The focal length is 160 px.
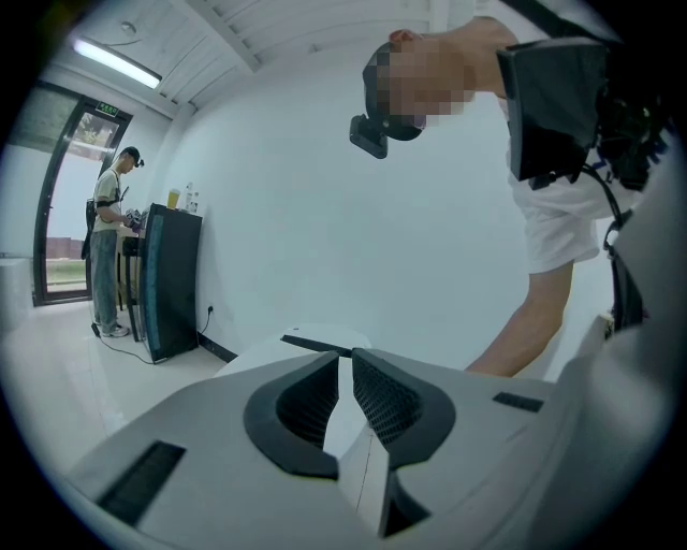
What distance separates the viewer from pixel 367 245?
2.291ft

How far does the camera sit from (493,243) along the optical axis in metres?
0.550

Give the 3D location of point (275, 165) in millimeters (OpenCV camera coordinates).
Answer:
(-412, -631, 823)

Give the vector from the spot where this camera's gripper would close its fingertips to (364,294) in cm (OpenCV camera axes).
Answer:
(7.8, 4.7, 59.7)

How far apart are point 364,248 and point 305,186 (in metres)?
0.453

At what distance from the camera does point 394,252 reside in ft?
2.195

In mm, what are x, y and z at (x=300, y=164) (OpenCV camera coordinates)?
(-245, -588, 781)

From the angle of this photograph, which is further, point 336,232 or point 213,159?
point 213,159

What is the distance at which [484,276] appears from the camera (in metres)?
0.565

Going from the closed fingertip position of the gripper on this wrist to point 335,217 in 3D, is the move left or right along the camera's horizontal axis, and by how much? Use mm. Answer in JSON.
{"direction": "left", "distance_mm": 52}

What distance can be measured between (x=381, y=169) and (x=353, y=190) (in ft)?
0.547

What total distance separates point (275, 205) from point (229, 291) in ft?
2.036

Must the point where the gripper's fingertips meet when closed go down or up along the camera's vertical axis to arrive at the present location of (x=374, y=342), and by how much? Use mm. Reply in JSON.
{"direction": "down", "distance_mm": 264}

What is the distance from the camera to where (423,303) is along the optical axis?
640mm

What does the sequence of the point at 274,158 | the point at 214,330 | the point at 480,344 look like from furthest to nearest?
the point at 214,330, the point at 274,158, the point at 480,344

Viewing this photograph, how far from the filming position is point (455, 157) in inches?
22.67

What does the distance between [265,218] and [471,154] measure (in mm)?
1117

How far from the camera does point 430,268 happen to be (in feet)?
2.065

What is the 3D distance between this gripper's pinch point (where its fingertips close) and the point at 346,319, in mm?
642

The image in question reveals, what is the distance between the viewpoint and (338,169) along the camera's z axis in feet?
2.379

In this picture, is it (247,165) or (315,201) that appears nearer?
(315,201)

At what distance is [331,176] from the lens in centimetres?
73.6

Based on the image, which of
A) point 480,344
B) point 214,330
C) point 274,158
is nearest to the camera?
point 480,344

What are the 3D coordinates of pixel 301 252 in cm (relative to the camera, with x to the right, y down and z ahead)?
(-21.6, -9.5, 78.4)

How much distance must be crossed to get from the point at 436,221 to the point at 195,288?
5.346 ft

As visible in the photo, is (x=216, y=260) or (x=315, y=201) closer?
(x=315, y=201)

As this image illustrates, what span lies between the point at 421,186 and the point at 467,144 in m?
0.363
